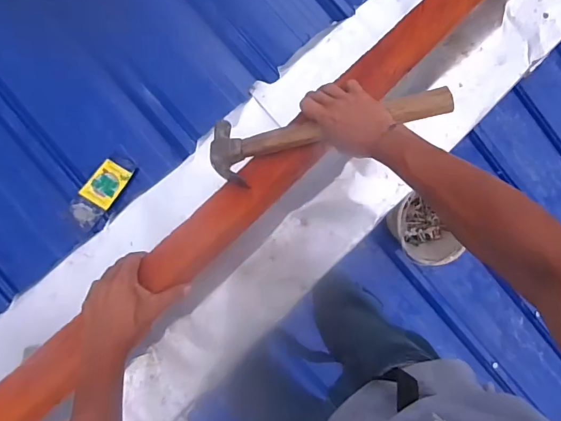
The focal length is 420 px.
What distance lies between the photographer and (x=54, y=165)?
0.944 m

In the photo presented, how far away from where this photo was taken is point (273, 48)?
967 mm

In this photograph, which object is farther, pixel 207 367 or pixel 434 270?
pixel 434 270

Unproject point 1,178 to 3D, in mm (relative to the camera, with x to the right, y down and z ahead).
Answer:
(-594, -76, 942)

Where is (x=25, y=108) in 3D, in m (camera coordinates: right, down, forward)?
(-0.564, -0.235, 0.952)

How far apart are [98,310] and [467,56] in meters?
0.669

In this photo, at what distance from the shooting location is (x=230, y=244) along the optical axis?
639 millimetres

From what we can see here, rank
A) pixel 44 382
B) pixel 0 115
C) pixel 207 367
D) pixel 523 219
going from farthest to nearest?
1. pixel 0 115
2. pixel 207 367
3. pixel 44 382
4. pixel 523 219

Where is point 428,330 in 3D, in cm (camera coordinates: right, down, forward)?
(51.3, 39.9, 146.6)

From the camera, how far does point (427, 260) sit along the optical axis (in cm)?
131.4

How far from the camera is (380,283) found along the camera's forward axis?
1422mm

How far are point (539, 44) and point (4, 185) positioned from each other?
1.108m

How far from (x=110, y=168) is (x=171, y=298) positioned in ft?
1.565

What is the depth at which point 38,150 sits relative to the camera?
94.2cm

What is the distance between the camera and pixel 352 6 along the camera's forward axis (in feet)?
3.187

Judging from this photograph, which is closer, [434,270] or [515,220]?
[515,220]

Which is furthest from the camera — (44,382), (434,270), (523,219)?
(434,270)

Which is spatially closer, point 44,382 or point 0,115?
point 44,382

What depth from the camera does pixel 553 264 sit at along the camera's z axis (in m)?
0.317

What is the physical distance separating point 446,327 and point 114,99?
125.8 centimetres

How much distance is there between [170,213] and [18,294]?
346mm

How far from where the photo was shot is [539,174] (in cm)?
148.7

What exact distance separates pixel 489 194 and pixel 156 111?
0.787m
